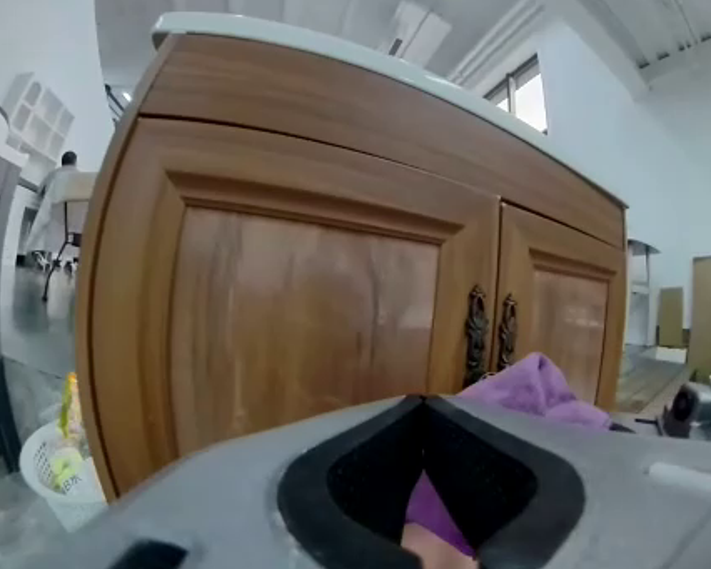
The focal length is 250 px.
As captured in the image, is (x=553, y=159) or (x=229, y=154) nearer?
(x=229, y=154)

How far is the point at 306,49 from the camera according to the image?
146 mm

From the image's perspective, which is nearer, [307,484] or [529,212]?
[307,484]

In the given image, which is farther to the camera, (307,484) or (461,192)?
(461,192)

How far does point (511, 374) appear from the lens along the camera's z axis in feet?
0.404

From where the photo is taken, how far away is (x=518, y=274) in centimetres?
18.6

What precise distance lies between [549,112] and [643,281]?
2.491 m

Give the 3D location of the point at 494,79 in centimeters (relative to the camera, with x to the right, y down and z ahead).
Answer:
(240.5, -395.8, 343.8)

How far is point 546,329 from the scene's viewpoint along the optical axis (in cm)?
20.2

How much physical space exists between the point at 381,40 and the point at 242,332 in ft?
18.875

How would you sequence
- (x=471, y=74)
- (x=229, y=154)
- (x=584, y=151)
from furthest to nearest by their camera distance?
1. (x=471, y=74)
2. (x=584, y=151)
3. (x=229, y=154)

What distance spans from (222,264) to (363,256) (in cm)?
8.5

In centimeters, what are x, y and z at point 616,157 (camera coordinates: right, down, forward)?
(239.5, -123.8, 140.4)

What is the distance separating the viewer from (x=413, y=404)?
0.097 meters

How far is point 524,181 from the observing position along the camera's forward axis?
188 millimetres

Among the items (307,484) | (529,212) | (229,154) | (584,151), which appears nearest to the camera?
(307,484)

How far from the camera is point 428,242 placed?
0.173 meters

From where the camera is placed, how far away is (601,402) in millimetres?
229

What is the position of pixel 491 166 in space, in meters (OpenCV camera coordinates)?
(0.111, -0.102, 0.179)

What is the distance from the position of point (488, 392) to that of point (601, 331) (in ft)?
0.877

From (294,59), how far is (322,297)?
6.58 inches

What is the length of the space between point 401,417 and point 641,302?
2.302 metres

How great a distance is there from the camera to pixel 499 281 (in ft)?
0.595
